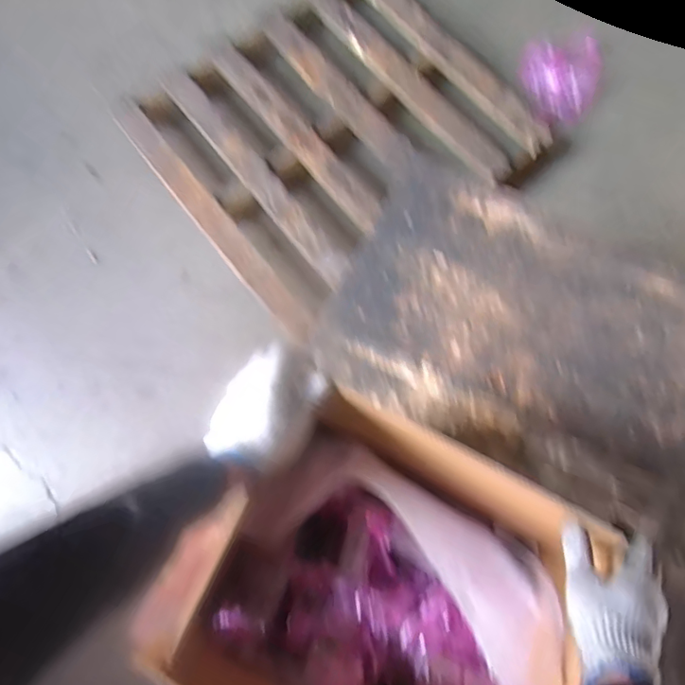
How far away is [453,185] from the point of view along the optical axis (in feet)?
3.144

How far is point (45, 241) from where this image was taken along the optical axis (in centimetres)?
151.4

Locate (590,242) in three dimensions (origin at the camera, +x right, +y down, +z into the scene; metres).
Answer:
(0.428, -0.172, 0.921)

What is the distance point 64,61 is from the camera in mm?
1573

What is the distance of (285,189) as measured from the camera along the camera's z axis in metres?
1.483

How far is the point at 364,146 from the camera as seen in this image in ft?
4.959

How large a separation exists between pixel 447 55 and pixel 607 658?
154.7cm

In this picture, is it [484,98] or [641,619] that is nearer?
[641,619]

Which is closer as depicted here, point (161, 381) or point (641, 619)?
point (641, 619)

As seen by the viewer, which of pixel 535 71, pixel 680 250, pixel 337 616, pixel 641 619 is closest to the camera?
pixel 641 619

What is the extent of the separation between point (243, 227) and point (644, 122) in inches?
46.06

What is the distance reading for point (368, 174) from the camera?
1.516 metres

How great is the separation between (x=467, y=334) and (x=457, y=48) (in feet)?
3.453

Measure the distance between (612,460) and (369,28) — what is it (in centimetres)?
137.7

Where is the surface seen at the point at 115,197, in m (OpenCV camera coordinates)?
(-0.641, -0.411, 1.512)

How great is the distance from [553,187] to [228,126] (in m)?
0.984

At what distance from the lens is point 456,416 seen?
2.814 ft

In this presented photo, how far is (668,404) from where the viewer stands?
33.49 inches

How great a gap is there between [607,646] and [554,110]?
1.524 metres

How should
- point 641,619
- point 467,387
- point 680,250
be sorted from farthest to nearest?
point 680,250 > point 467,387 > point 641,619

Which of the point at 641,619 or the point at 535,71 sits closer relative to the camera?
the point at 641,619

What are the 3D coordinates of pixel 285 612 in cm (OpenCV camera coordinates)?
(-6.6, 30.9, 61.2)

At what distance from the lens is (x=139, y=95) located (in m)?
1.560
